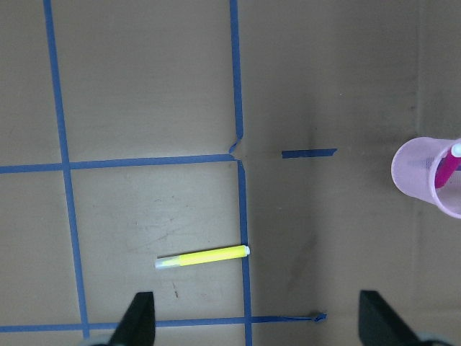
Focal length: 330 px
does the gripper need to shift right to line up with the cup located at <421, 173>

Yep

Measured only along the gripper's pointing direction, how far away from the fingertips is the cup located at <421, 173>?

8.6 inches

How far is the cup located at <421, 173> displaced vertically from the end effector's aim, in the end effector frame?

Up: 1.4 inches

